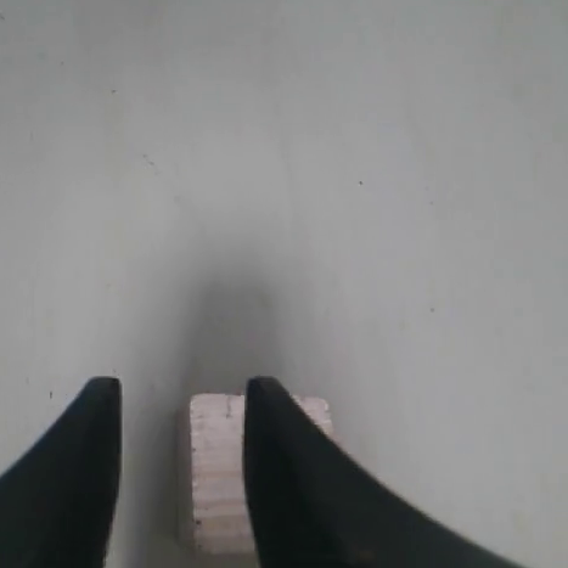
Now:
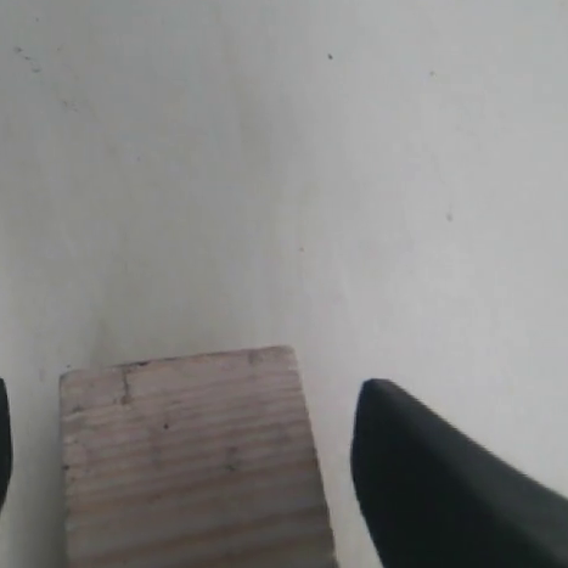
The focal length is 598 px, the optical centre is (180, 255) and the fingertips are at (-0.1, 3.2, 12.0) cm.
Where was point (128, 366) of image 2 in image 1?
[229, 395]
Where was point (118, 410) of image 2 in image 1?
[224, 420]
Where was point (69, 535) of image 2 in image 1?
[194, 488]
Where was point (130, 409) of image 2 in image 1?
[231, 421]
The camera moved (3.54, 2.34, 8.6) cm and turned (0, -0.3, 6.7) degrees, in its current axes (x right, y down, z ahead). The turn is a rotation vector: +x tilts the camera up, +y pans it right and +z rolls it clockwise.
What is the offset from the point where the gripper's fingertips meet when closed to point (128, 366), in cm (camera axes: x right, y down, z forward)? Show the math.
Same point in image 1: (229, 395)
Lens distortion: small
Corrected for the turn = (229, 395) rotated by (0, 0.3, -6.7) degrees = (248, 388)
Shift in x = 248 - 128 = 120 px
Pixels from centre = 248 - 180 = 68 px
Depth = (focal length * move right - pixels from centre * move ahead) / shift = (598 * 3.54 - 68 * 8.6) / 120 = (2116.92 - 584.8) / 120 = 1532.12 / 120 = 12.8 cm
Right of the camera = (x - centre x) * depth / focal length = (128 - 180) * 12.8 / 598 = -1.1 cm
Down from the camera = (y - centre y) * depth / focal length = (366 - 255) * 12.8 / 598 = 2.4 cm
Offset = (right, down, depth) - fingertips = (-1.1, 2.4, 12.8) - (-0.1, 3.2, 12.0) = (-1.0, -0.8, 0.8) cm
Between the fingers? maybe
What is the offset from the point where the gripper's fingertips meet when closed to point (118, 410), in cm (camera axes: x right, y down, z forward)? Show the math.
Same point in image 1: (224, 420)
Lens distortion: small
Corrected for the turn = (224, 420) rotated by (0, 0.3, -6.7) degrees = (246, 414)
Shift in x = 246 - 118 = 128 px
Pixels from centre = 246 - 180 = 66 px
Depth = (focal length * move right - pixels from centre * move ahead) / shift = (598 * 3.54 - 66 * 8.6) / 128 = (2116.92 - 567.6) / 128 = 1549.32 / 128 = 12.1 cm
Right of the camera = (x - centre x) * depth / focal length = (118 - 180) * 12.1 / 598 = -1.3 cm
Down from the camera = (y - centre y) * depth / focal length = (410 - 255) * 12.1 / 598 = 3.1 cm
Offset = (right, down, depth) - fingertips = (-1.3, 3.1, 12.1) - (-0.1, 3.2, 12.0) = (-1.2, -0.1, 0.1) cm
Between the fingers? yes
